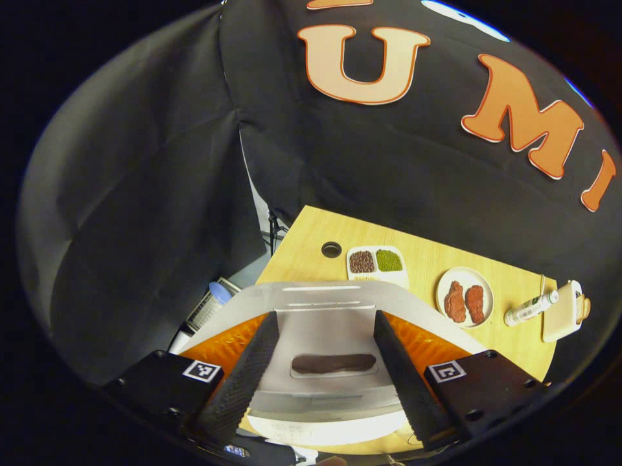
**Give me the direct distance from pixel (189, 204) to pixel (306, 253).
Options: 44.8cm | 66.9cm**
44.8cm

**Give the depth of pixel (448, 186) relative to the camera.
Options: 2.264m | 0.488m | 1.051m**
0.488m

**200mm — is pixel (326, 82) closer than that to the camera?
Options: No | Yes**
No

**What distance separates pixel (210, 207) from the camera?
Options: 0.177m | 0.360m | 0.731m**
0.731m

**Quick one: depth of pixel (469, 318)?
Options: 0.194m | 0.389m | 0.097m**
0.389m

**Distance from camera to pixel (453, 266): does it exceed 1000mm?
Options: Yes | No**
No

